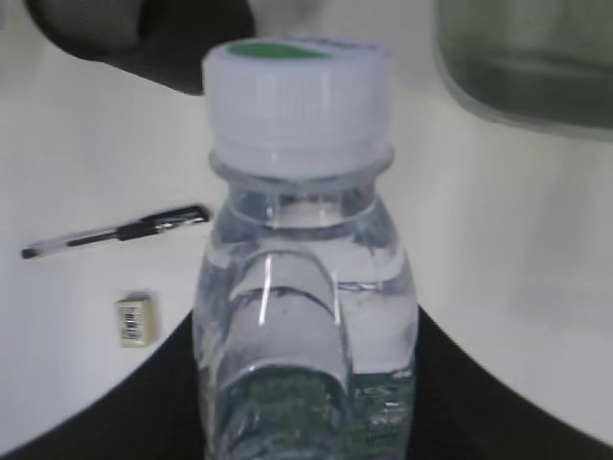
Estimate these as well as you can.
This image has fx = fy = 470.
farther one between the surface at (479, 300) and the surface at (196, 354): The surface at (479, 300)
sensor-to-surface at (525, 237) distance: 277 mm
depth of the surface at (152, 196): 332 mm
